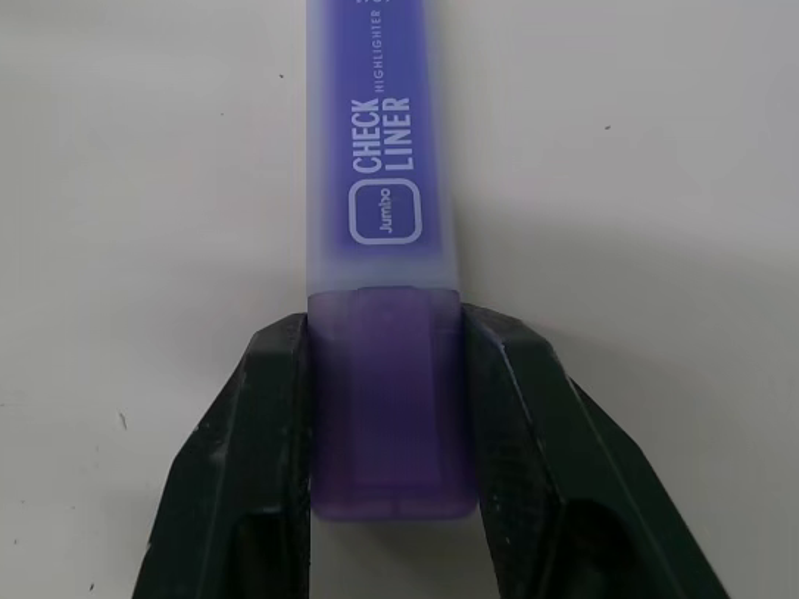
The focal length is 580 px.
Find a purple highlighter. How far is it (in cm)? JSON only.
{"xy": [384, 309], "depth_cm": 8.8}
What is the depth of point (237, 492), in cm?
6.1
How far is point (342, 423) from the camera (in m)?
0.084
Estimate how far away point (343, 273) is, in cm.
9.1
